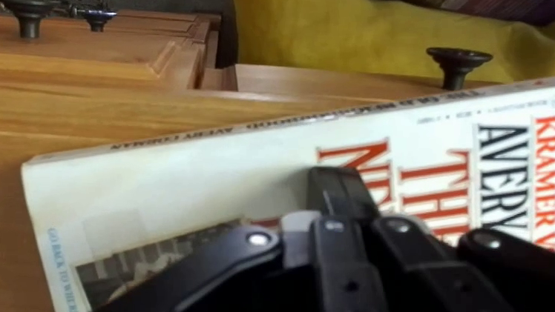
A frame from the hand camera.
The depth at the yellow pillow at pixel [318, 18] is 42 centimetres.
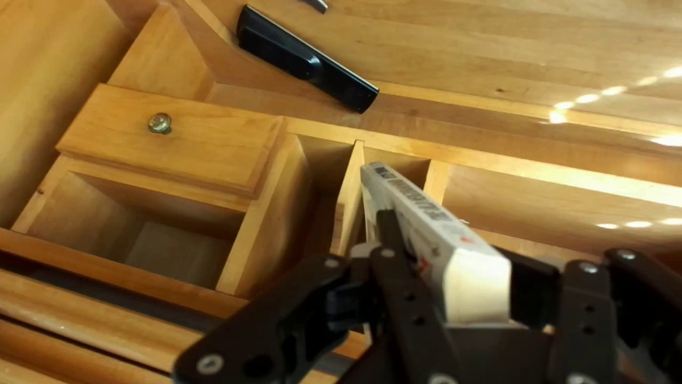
The depth at the thin divider at pixel [349, 194] is 35 centimetres.
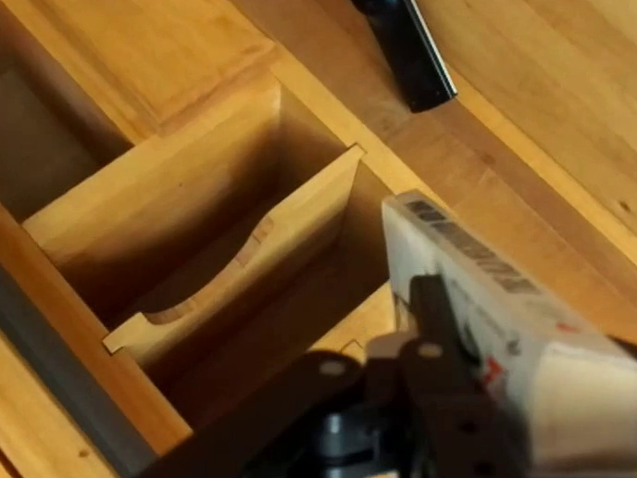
The depth at the thick pale paperback book at pixel [473, 258] is 15 centimetres.
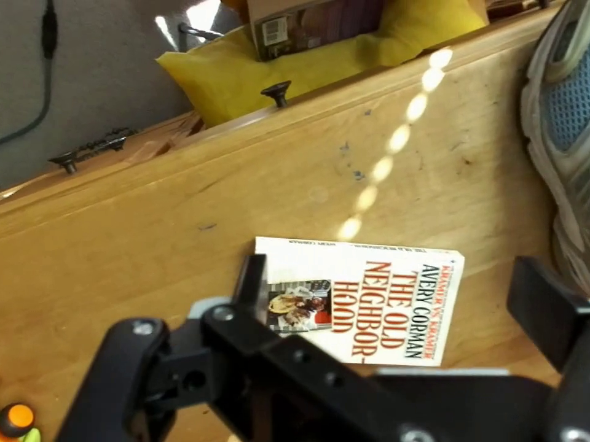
The depth at the white paperback book at pixel [357, 303] is 38 centimetres.
